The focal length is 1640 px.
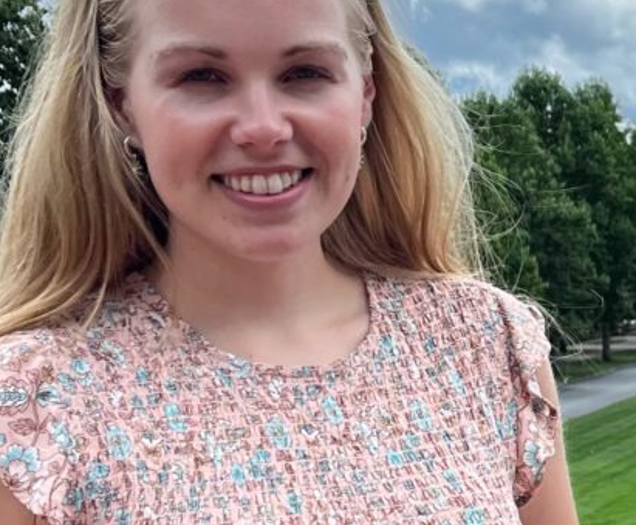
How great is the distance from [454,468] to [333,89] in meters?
0.55

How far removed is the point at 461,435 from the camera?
2.32 metres

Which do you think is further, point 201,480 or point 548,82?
point 548,82

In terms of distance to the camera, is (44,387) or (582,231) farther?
(582,231)

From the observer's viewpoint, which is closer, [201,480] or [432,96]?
[201,480]

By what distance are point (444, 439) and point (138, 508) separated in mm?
471

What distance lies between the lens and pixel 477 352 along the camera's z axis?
247 centimetres

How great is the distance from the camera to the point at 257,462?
2155 mm

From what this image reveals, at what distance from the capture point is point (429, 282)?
255 centimetres

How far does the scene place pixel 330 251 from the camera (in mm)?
2560

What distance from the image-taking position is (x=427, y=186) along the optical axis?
103 inches

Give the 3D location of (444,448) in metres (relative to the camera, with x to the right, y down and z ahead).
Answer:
(0.18, 0.26, 2.28)

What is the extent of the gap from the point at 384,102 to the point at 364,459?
61 cm

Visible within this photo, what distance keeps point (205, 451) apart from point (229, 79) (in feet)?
1.65

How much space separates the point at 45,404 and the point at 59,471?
4.2 inches

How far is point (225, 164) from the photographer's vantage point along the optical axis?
224 centimetres

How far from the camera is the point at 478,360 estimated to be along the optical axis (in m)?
2.46

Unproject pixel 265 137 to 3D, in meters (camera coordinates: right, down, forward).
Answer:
(-0.07, -0.17, 2.21)

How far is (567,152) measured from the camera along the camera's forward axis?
53636 millimetres

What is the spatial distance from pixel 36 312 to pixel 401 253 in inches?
24.8

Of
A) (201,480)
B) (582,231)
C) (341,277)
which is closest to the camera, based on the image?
(201,480)

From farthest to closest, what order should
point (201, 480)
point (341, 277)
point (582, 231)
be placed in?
point (582, 231)
point (341, 277)
point (201, 480)

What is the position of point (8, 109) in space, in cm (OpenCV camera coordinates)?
(-664, -327, 3581)
